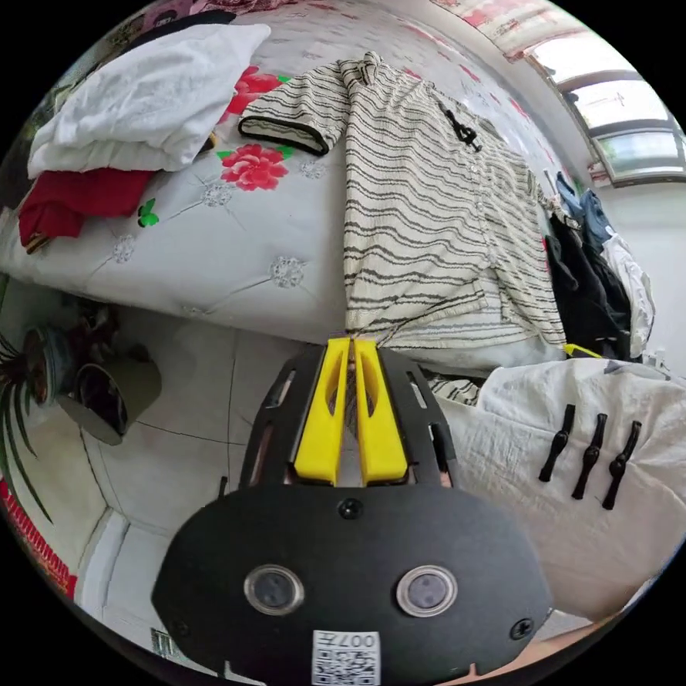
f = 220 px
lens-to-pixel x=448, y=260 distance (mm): 273
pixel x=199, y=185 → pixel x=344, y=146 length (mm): 195
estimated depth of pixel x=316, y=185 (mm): 216
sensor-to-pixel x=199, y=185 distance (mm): 170
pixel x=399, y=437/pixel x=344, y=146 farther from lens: pixel x=344, y=146
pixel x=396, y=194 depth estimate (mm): 239
